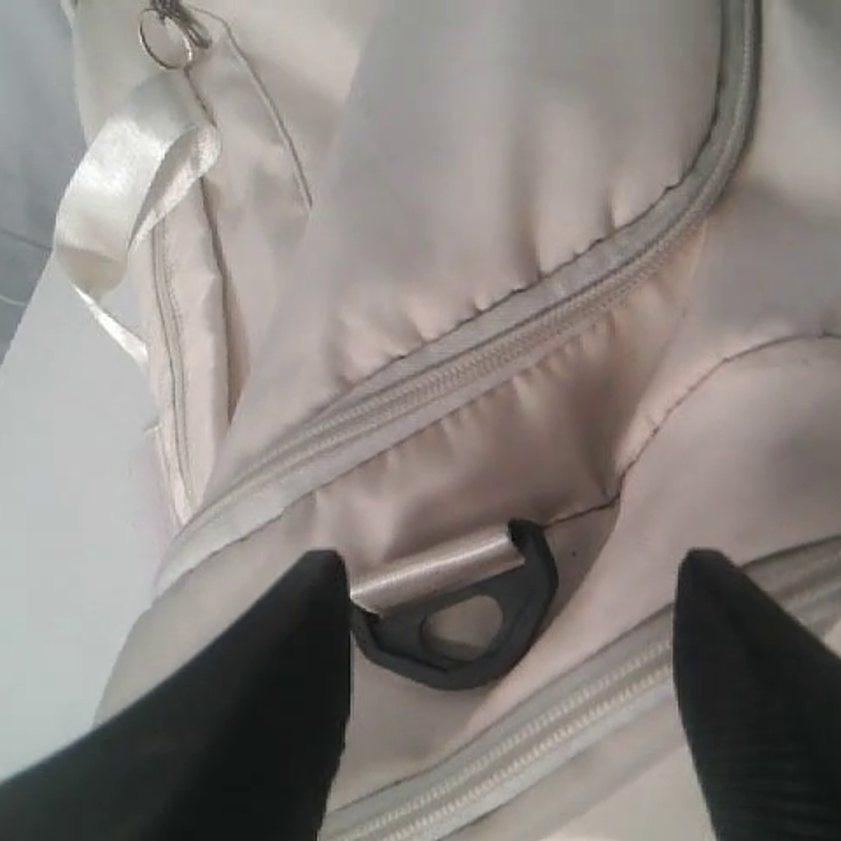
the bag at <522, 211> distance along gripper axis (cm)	8.8
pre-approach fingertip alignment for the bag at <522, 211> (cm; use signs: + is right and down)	+0.3, -4.1
